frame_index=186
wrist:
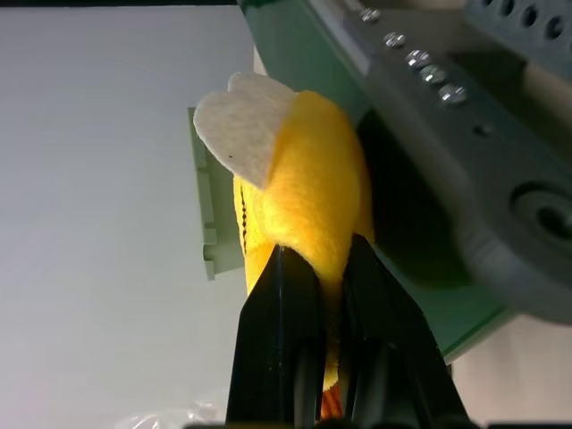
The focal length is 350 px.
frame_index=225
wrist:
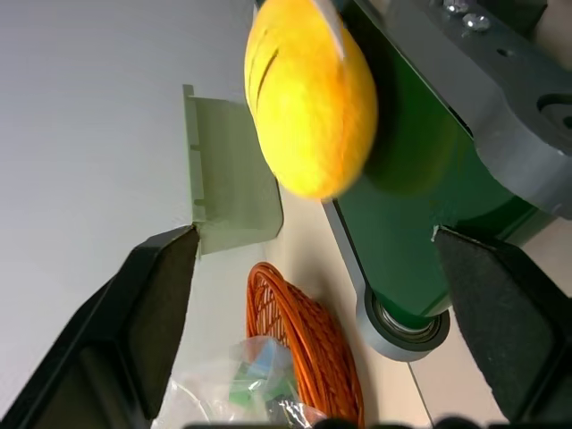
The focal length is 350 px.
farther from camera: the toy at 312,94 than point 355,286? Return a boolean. False
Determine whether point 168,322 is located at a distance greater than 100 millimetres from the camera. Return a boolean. False
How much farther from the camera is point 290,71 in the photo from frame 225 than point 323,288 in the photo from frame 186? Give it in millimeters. 40
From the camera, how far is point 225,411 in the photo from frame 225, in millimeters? 316
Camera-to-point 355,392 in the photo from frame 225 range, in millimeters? 308
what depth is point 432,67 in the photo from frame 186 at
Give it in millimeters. 105
